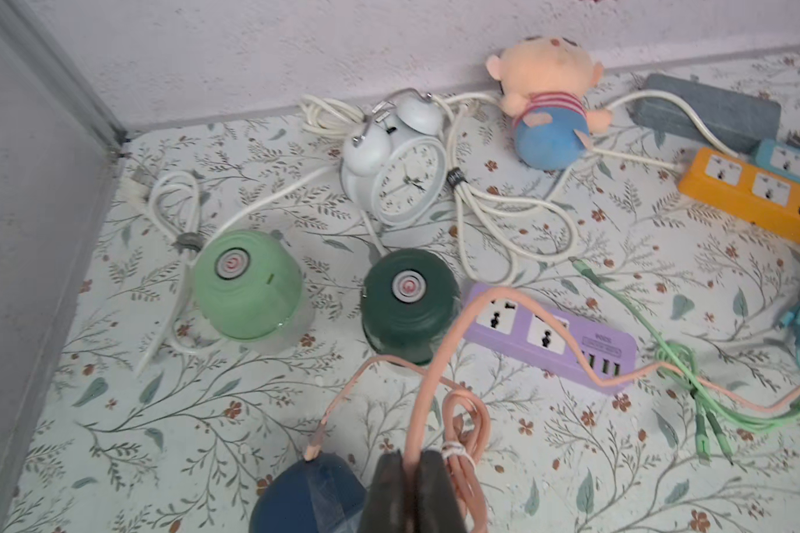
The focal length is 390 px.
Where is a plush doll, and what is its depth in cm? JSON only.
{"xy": [546, 71], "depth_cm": 45.5}
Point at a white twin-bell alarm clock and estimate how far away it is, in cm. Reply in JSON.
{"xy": [394, 156], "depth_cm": 36.7}
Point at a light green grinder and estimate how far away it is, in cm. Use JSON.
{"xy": [250, 294], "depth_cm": 31.1}
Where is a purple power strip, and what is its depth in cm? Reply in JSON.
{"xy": [507, 328], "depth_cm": 36.7}
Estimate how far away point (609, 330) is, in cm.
36.7
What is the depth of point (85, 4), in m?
0.448
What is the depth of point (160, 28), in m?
0.480
